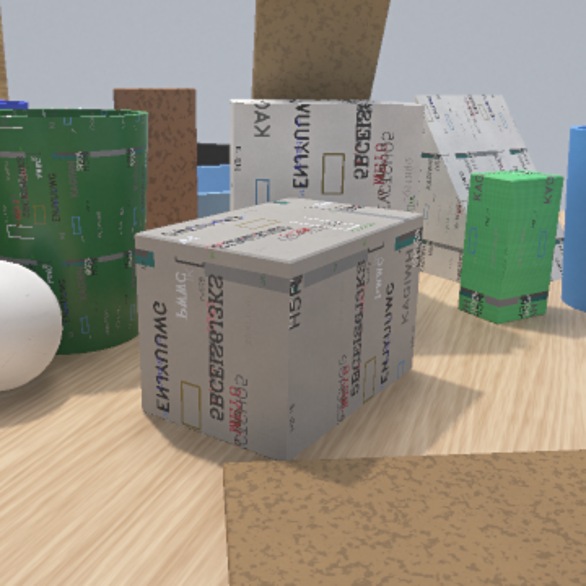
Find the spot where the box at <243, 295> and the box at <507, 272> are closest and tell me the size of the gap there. 8.9 cm
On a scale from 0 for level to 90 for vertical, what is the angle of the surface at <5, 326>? 74°
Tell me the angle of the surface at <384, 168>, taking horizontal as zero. 90°
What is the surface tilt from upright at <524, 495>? 90°
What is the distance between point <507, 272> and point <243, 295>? 20.5 cm
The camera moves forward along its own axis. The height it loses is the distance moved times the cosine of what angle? 73°
